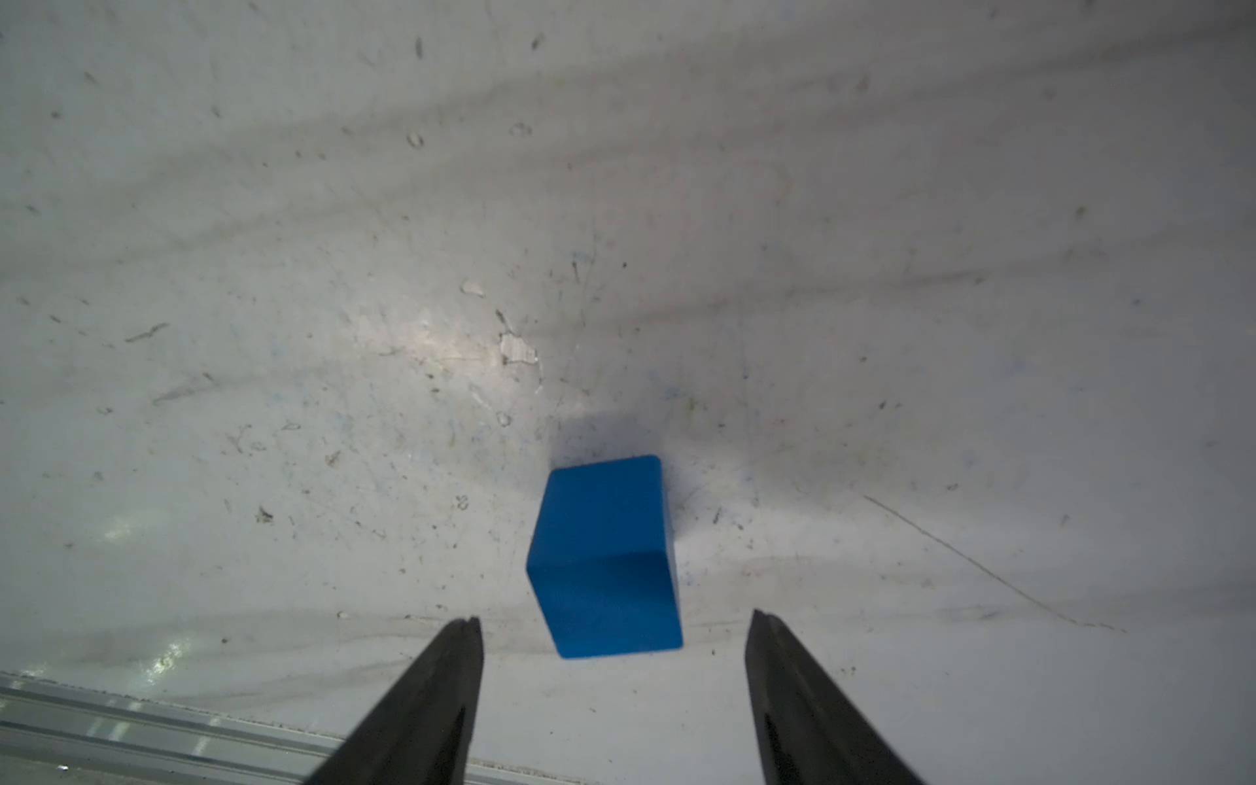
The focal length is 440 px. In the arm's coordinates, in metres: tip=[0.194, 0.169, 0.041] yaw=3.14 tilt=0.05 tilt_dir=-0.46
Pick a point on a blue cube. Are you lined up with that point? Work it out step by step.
Blue cube: at (599, 557)
Spot straight below the gripper: (620, 634)
Gap right in the picture ~ -0.004 m
Gap up in the picture ~ 0.020 m
Picture right, in the arm's axes = (cos(yaw), sin(yaw)) = (cos(3.14), sin(3.14)) = (-1.000, 0.002)
Picture up, in the arm's axes = (-sin(yaw), cos(yaw)) = (-0.002, -1.000)
Move = gap right * picture right + gap up * picture up = -0.004 * (-1.000, 0.002) + 0.020 * (-0.002, -1.000) = (0.004, -0.020) m
New position = tip + move = (0.194, 0.169) + (0.004, -0.020) = (0.198, 0.149) m
Distance to move = sqrt(0.004**2 + (-0.020)**2) = 0.02040 m
Lined up (within 0.02 m)? 0.02040 >= 0.02, so no
